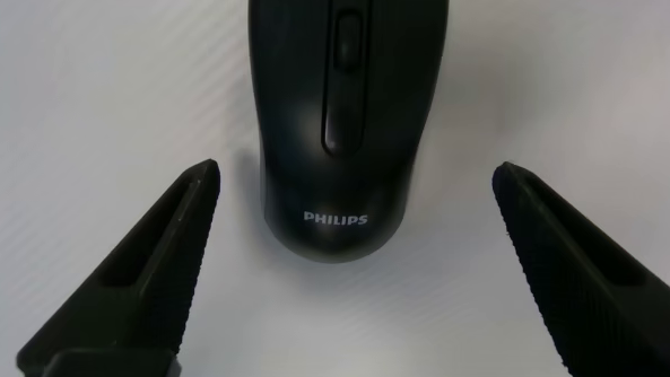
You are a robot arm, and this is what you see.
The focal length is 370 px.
**Question:** What's the z-distance of the mouse @ <347, 108> from the camera?
[a] 10.5 centimeters
[b] 17.6 centimeters
**Answer:** a

**Question:** How far away from the viewer does pixel <487, 196> sit?
[a] 15.3 centimeters
[b] 9.1 centimeters
[c] 5.4 centimeters
[d] 3.2 centimeters
**Answer:** a

**Question:** Where along the depth axis is pixel <79, 348>, counting from the camera?
[a] 6.2 centimeters
[b] 10.5 centimeters
[c] 3.6 centimeters
**Answer:** a

**Question:** Tell me the distance between the camera and pixel <577, 326>.
[a] 26.1 centimeters
[b] 14.8 centimeters
[c] 8.3 centimeters
**Answer:** c

**Question:** Pixel <189, 40> vs pixel <566, 190>, which is nearer the lens?
[a] pixel <566, 190>
[b] pixel <189, 40>
**Answer:** b

